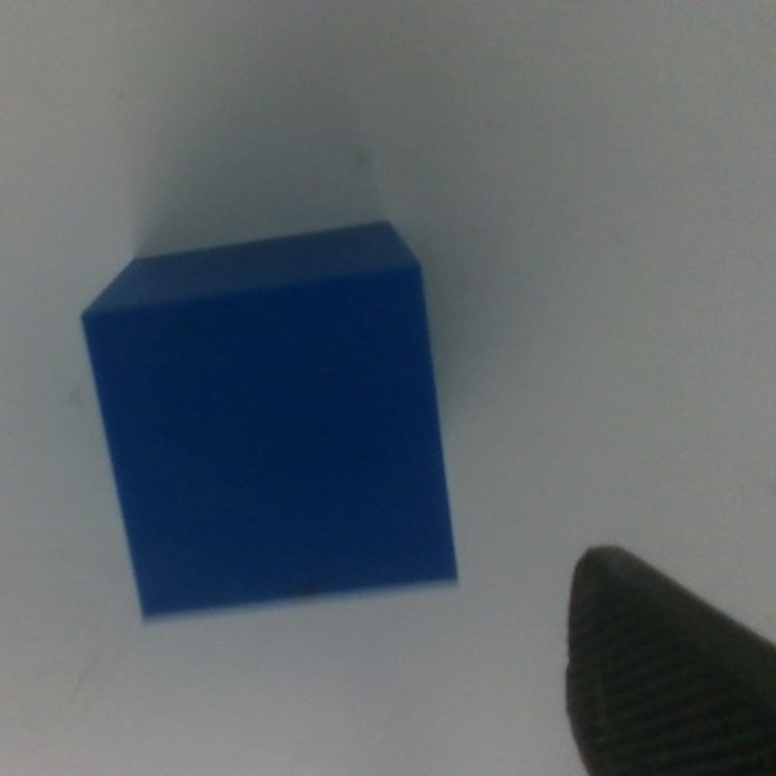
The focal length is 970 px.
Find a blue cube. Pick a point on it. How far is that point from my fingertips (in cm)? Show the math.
Where the fingertips would meet: at (289, 627), depth ≈ 11.9 cm
Blue cube: at (270, 421), depth ≈ 14.4 cm
Forward = object depth − fingertip depth = 14.4 − 11.9 = 2.5 cm
Right of the fingertips ≈ -0.2 cm
Down from the fingertips ≈ -2.4 cm
Straight-line distance = √(forward² + right² + down²) = √(2.5² + (-0.2)² + (-2.4)²) = 3.5 cm
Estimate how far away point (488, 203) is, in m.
0.186
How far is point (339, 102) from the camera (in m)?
0.181
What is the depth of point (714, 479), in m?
0.199
